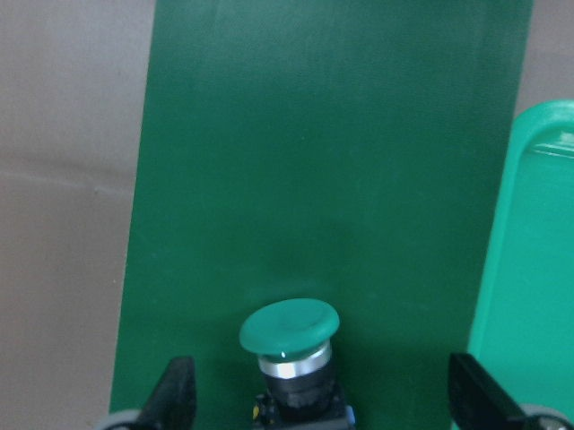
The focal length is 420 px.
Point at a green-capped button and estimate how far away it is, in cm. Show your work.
Position in the image: (285, 329)
Endpoints: (239, 338), (338, 321)
Size in the image = √((338 − 239)² + (338 − 321)²) = 100 px
True size ≈ 3.9 cm
Depth = focal length × true size / size in the image = 420 × 3.9 / 100 = 16.4 cm
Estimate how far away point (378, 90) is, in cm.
16.7
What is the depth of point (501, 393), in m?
0.116
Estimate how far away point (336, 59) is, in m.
0.165
